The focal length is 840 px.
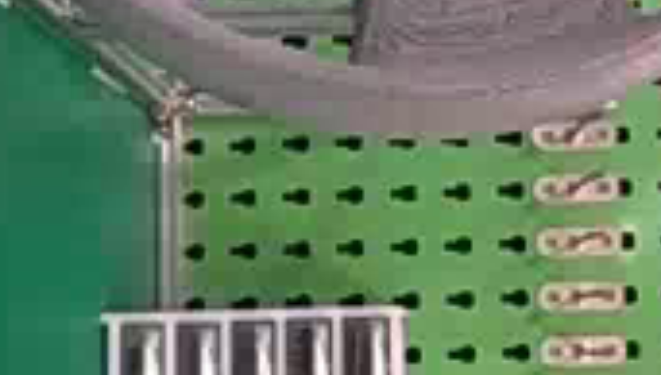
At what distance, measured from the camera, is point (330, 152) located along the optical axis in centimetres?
79.5

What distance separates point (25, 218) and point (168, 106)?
0.254m

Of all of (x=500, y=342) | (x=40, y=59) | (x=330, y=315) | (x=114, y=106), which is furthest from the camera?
(x=500, y=342)

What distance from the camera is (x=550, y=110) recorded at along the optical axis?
22.4 centimetres

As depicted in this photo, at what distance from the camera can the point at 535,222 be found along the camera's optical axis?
29.99 inches

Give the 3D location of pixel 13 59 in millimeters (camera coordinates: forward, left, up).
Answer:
(534, 192, 76)

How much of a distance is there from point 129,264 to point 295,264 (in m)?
0.153

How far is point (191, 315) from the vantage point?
24.75 inches

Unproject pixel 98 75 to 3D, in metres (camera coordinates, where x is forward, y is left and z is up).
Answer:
(0.660, 0.174, 0.084)

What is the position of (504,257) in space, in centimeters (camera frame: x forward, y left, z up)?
(76.0, -16.1, -6.5)

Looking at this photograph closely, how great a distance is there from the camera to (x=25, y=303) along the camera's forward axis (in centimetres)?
52.8

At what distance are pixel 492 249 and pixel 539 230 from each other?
0.153 feet

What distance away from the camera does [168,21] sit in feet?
0.742

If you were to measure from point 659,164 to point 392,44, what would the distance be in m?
0.580

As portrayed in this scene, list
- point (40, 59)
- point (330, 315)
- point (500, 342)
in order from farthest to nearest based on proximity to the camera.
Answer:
point (500, 342), point (330, 315), point (40, 59)

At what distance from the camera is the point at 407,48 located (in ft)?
0.832

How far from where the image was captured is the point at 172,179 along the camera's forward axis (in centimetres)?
79.5

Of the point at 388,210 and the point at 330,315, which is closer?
the point at 330,315

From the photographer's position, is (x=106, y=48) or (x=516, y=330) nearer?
(x=106, y=48)

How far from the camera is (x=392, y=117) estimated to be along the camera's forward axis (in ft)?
0.746

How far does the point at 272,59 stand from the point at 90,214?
44.8 centimetres

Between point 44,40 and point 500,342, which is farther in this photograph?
point 500,342

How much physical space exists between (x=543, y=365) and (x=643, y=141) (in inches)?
9.01
